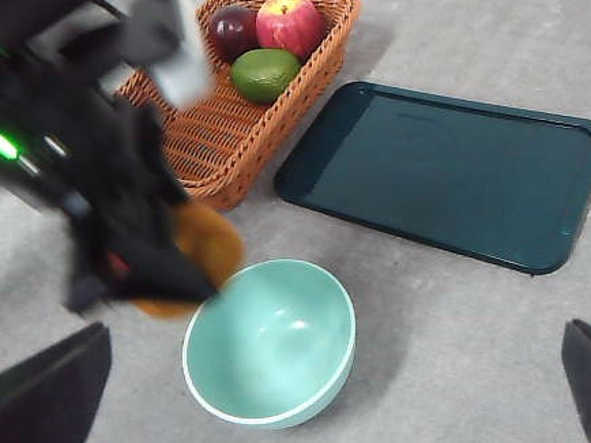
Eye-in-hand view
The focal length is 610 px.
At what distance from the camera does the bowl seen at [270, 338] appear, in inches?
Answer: ~18 inches
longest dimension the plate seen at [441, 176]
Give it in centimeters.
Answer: ~27 centimeters
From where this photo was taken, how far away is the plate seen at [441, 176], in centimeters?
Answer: ~53 centimeters
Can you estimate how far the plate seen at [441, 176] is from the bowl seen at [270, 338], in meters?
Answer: ~0.20 meters
